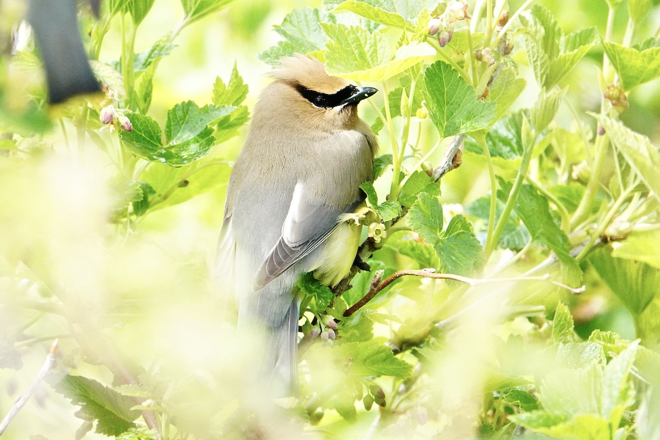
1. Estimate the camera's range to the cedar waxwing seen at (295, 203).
roughly 57.1 centimetres
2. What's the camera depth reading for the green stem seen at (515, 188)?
roughly 48.5 centimetres
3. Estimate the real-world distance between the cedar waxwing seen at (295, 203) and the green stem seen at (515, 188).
roughly 13.1 centimetres
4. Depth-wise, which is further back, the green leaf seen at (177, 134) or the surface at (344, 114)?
the surface at (344, 114)
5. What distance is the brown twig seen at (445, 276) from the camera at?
roughly 45.1 centimetres
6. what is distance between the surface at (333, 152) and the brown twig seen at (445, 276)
roughly 15.7 centimetres
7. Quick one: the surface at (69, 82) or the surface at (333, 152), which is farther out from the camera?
the surface at (333, 152)
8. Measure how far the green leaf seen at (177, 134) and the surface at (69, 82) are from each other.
roughly 9.6 centimetres
